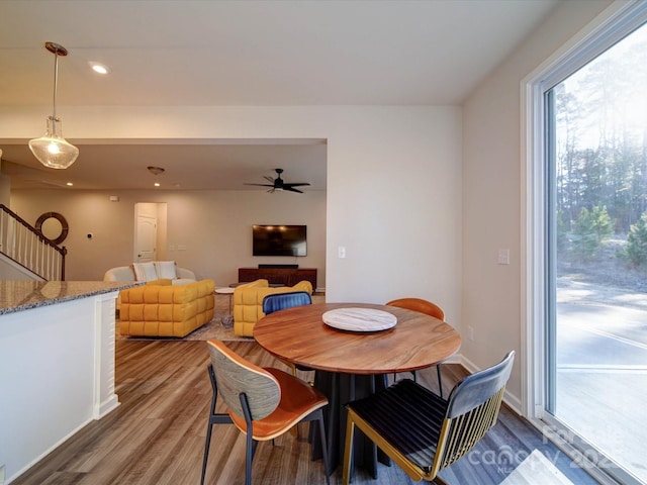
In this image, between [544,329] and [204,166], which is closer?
[544,329]

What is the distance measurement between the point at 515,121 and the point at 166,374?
3657 millimetres

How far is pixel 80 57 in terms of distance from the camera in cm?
201

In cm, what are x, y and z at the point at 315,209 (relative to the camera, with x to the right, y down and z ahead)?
(-20, -89, 699)

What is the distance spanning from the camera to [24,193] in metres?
6.72

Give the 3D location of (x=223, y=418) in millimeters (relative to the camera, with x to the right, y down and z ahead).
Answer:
(-443, 784, 1151)

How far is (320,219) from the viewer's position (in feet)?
22.9

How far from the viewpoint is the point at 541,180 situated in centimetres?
176

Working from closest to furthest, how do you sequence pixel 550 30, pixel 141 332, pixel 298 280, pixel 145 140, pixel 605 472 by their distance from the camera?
pixel 605 472 → pixel 550 30 → pixel 145 140 → pixel 141 332 → pixel 298 280

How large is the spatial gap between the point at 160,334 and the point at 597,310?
4183 mm

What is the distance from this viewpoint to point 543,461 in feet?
4.72

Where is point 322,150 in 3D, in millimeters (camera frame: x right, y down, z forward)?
(-8, -1408, 3943)

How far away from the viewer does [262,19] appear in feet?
5.51

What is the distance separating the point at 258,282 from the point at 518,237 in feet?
10.3

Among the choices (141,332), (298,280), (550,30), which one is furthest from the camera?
(298,280)

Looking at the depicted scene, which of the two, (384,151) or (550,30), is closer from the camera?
(550,30)

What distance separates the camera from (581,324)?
5.06 ft

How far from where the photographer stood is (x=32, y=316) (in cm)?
140

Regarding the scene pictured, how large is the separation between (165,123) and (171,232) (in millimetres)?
4933

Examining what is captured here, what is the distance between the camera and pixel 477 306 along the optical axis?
2.41 meters

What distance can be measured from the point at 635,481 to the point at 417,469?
49.2 inches

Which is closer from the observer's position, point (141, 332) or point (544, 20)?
point (544, 20)

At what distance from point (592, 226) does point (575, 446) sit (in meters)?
1.27
